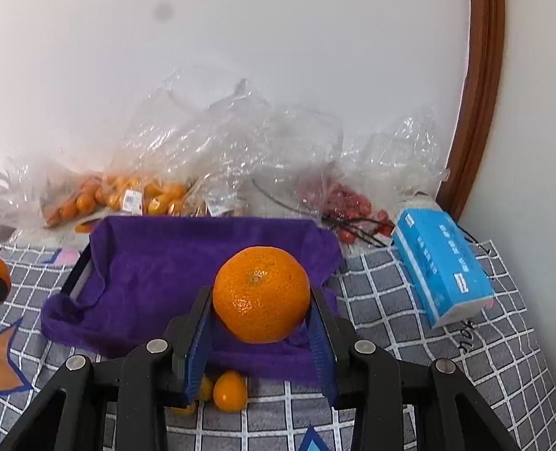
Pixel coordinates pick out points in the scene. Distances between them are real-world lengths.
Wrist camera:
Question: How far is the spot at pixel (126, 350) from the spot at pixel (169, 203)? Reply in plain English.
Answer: The distance separating the spot at pixel (126, 350) and the spot at pixel (169, 203) is roughly 26.1cm.

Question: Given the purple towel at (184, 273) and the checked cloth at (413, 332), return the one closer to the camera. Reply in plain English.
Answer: For the purple towel at (184, 273) versus the checked cloth at (413, 332), closer to the camera is the checked cloth.

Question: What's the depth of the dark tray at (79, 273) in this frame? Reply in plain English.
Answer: The estimated depth of the dark tray at (79, 273) from the camera is 30.3cm.

